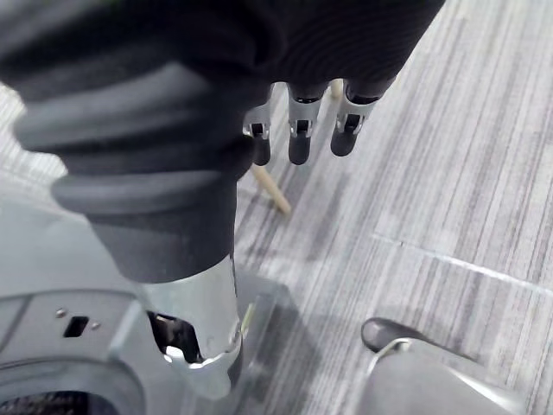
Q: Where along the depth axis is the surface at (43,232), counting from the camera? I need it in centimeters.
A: About 19.3 centimeters
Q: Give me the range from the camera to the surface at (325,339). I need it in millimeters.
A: About 536 millimeters
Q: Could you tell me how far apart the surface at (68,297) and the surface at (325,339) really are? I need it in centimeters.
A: About 47.7 centimeters
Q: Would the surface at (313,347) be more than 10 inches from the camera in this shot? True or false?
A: True
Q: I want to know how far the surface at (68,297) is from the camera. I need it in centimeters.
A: About 18.8 centimeters
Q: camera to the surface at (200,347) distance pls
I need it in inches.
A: About 3.1 inches
